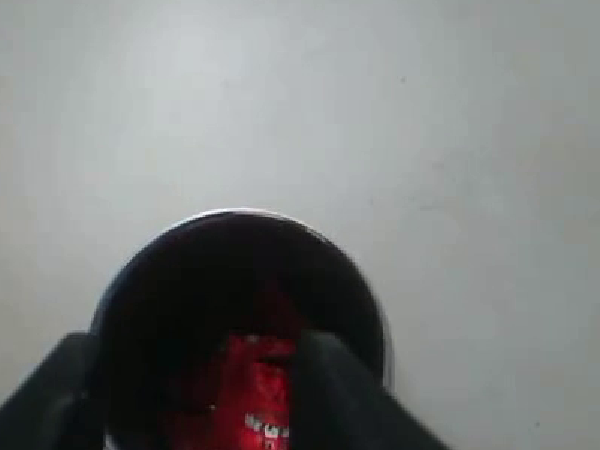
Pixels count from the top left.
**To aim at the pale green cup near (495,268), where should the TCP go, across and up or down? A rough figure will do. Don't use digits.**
not in this picture

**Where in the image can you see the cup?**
(235,220)

